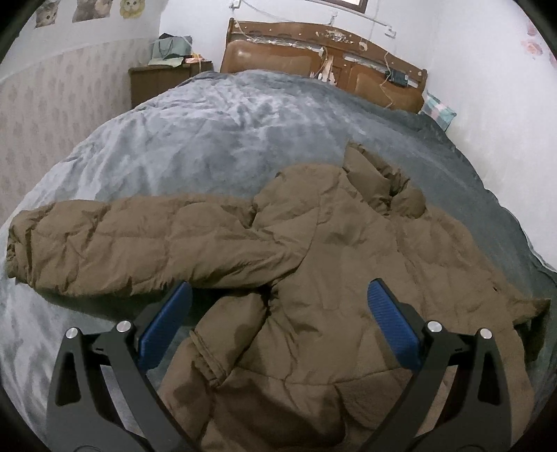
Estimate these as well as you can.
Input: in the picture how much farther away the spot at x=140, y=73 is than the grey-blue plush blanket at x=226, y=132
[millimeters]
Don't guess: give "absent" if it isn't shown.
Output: 596
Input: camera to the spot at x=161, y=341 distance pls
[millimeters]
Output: 68
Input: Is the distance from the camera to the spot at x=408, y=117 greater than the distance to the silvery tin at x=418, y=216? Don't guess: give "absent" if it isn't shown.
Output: absent
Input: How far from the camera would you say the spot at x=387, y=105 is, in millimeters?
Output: 1402
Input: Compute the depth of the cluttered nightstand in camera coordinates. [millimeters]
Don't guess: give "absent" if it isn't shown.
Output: 1162
